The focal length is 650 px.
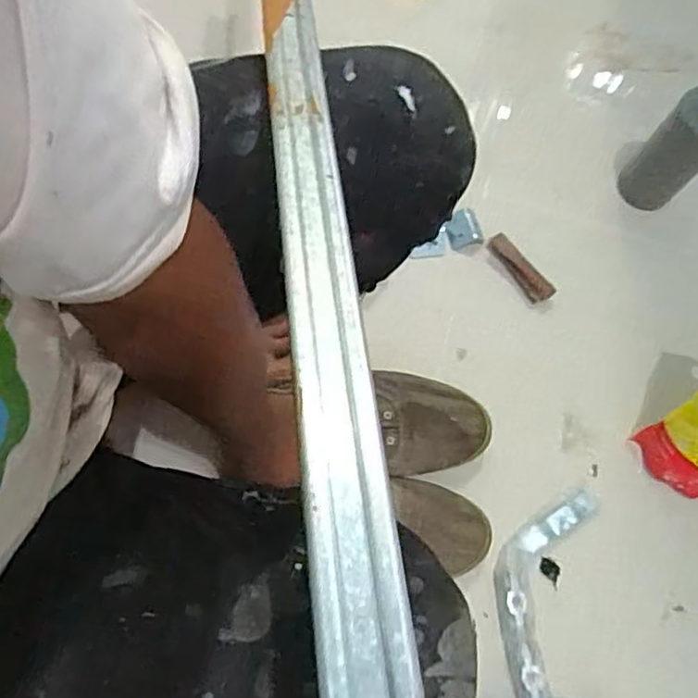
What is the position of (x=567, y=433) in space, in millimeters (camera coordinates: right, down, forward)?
(256, 99, 766)

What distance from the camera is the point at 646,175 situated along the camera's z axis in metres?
0.808

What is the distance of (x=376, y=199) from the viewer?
17.37 inches

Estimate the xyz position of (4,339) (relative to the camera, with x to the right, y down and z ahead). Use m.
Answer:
(-0.147, -0.004, 0.277)

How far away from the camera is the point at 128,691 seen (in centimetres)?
28.8

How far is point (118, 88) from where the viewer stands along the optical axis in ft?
0.715

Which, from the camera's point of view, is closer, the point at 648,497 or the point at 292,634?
the point at 292,634

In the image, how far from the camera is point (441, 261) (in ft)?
2.667

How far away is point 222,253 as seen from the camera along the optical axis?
33.9 centimetres

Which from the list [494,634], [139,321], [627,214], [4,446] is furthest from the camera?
[627,214]

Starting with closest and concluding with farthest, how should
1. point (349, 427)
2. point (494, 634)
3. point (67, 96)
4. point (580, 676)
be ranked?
point (67, 96), point (349, 427), point (494, 634), point (580, 676)

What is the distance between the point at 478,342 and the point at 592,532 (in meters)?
0.275

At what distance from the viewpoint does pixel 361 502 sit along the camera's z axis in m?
0.222

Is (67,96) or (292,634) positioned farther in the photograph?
(292,634)

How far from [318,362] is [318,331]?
0.048ft

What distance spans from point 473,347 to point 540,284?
0.395 feet

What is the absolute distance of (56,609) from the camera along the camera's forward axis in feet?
1.006

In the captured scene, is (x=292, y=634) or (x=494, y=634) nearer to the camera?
(x=292, y=634)

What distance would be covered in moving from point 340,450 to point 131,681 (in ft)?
0.513

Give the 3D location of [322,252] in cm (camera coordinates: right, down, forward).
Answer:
(-1.1, -4.2, 28.2)

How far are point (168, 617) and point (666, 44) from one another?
3.576 feet

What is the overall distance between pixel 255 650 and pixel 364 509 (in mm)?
114

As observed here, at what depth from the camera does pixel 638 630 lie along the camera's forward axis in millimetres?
772
